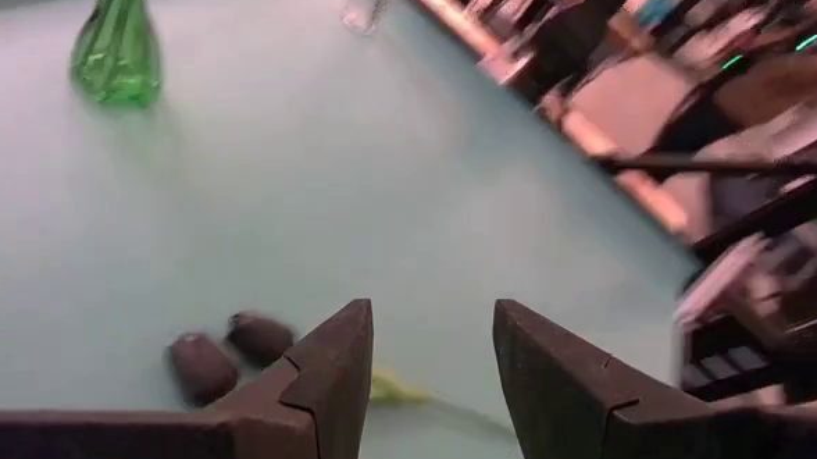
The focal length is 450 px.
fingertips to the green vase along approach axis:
26 cm
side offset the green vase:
left 22 cm
